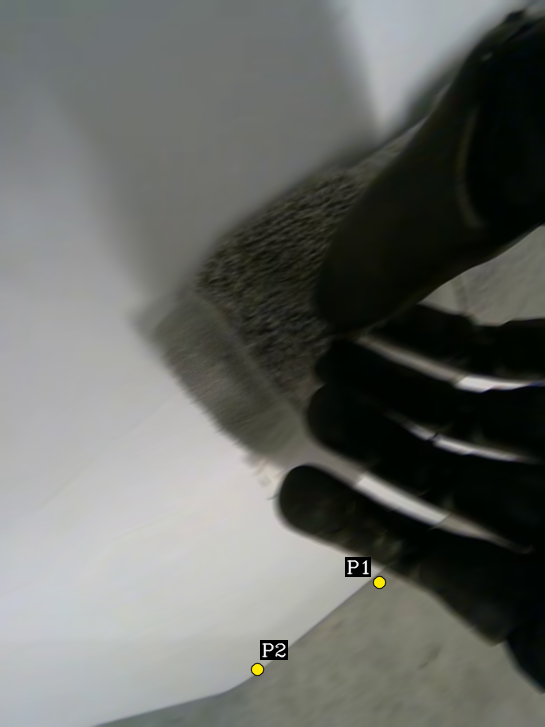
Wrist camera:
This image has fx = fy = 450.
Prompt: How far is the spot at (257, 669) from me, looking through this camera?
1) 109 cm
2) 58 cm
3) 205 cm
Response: 2

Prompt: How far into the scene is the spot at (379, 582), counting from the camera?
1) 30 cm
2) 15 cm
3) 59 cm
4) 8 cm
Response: 3

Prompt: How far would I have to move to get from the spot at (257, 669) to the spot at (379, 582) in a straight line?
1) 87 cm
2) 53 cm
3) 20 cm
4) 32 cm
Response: 3

